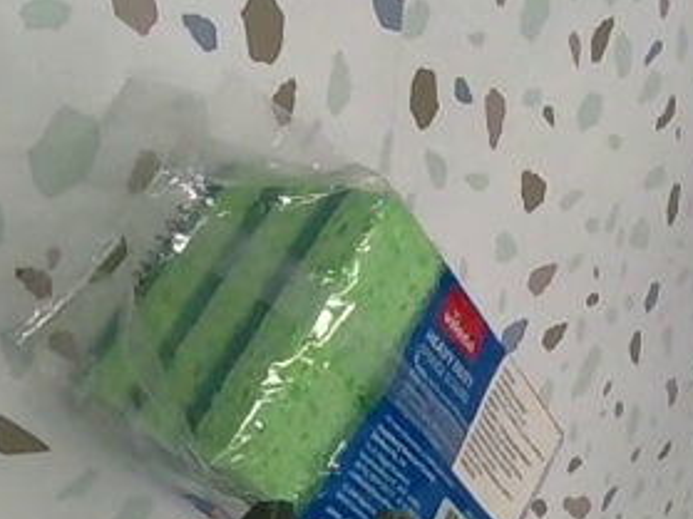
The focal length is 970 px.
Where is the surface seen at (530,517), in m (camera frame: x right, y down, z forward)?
(0.082, 0.116, 0.422)

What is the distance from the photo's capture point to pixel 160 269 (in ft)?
0.766

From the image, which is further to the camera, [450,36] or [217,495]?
[450,36]

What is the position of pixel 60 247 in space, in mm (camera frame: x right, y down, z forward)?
(-66, -2, 227)

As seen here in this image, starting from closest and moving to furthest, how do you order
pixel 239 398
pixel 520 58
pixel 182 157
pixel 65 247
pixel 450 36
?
pixel 239 398
pixel 65 247
pixel 182 157
pixel 450 36
pixel 520 58

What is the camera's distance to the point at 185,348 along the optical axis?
0.214 metres

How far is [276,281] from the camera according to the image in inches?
8.35

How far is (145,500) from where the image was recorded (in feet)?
0.846

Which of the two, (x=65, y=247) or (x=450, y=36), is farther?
(x=450, y=36)

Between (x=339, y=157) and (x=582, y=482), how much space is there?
0.242 m

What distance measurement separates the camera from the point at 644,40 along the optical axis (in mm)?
413

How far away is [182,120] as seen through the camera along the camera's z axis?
0.808 ft

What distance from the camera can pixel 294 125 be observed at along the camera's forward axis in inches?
10.79

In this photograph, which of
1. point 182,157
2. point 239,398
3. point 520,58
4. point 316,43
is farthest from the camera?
point 520,58

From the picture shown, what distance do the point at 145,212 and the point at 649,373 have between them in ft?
1.062

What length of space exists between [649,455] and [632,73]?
211 millimetres

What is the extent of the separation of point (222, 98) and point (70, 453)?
97 millimetres

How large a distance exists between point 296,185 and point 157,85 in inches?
1.74

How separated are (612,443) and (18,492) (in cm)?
32.2

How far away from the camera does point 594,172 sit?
404 mm

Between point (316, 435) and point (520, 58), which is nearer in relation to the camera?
point (316, 435)

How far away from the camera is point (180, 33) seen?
0.241 m

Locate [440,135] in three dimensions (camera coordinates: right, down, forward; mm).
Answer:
(31, -40, 323)
